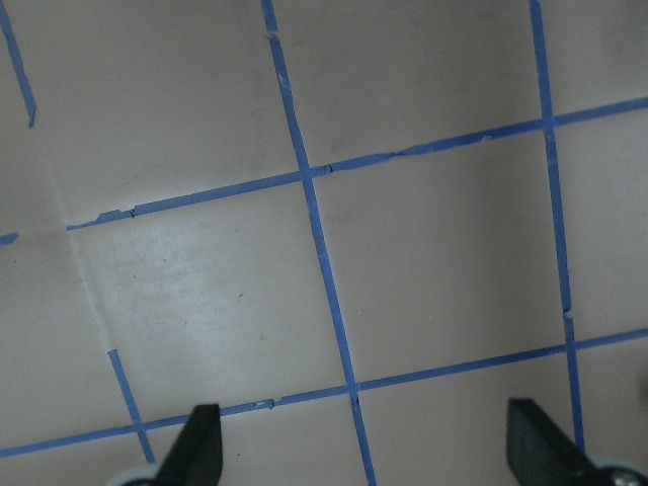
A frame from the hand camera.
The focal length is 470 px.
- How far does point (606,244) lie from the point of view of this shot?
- It's roughly 47.5 centimetres from the lens.
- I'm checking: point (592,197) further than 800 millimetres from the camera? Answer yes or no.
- no
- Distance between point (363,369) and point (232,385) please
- Estimated: 14.6 centimetres.
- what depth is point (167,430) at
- Close to 53.3 centimetres.
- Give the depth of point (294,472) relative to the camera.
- I'd say 54.4 centimetres.
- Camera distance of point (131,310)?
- It's roughly 49.9 centimetres from the lens.
